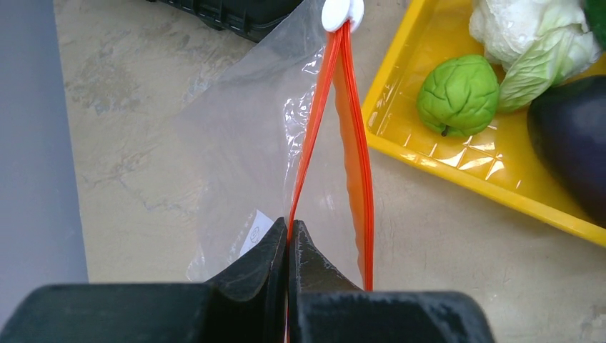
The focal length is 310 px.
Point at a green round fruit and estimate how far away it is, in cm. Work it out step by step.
Pixel: (457, 93)
Edges: (457, 57), (457, 136)
Size in pixels = 136 - 57 = 79 px
Real size ≈ 7.0 cm
Depth = focal length × real size / size in pixels = 310 × 7.0 / 79 = 27.5 cm
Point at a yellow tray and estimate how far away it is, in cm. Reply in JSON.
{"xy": [457, 175], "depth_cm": 25.1}
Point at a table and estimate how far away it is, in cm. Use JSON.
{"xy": [136, 136], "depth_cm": 40.8}
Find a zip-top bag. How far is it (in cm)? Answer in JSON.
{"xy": [236, 164], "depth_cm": 36.7}
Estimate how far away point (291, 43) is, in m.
0.343
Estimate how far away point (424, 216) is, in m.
0.314
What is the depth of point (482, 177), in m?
0.301
